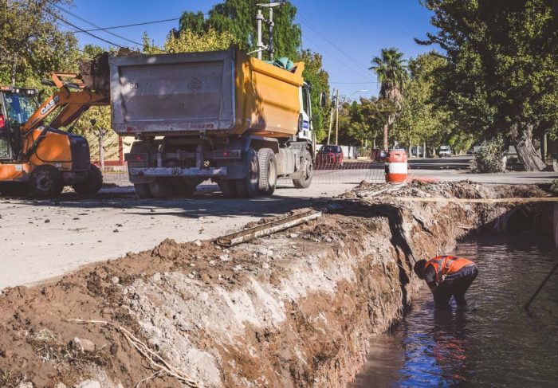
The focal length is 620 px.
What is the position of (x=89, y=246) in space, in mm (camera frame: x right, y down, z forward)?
(-2279, 633, 7441)

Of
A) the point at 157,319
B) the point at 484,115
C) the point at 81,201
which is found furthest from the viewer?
the point at 484,115

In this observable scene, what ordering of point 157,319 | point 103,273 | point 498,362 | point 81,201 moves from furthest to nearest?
point 81,201, point 498,362, point 103,273, point 157,319

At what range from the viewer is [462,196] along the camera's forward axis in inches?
647

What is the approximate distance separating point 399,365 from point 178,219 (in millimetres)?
4957

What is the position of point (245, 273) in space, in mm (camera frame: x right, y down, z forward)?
(-283, 682, 5293)

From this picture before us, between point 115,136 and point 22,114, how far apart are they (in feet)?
73.1

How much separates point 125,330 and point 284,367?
1.45m

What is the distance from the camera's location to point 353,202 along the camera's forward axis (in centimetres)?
1152

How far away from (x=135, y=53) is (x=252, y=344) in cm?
1217

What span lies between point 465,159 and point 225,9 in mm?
28153

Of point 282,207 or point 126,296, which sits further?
point 282,207

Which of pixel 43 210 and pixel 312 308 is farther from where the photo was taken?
pixel 43 210

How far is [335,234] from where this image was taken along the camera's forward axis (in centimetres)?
792

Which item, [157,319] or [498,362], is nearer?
[157,319]

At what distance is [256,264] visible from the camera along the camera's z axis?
580 centimetres

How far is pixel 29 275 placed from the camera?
5574 millimetres

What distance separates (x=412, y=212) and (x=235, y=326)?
8.17 m

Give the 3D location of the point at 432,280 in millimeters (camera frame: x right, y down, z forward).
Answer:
(1977, 1119, 7965)

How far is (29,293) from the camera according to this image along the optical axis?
4.07m

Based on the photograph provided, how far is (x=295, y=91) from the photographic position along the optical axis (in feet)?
58.1

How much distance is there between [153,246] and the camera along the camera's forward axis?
7363 millimetres

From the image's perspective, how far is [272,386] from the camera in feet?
13.9
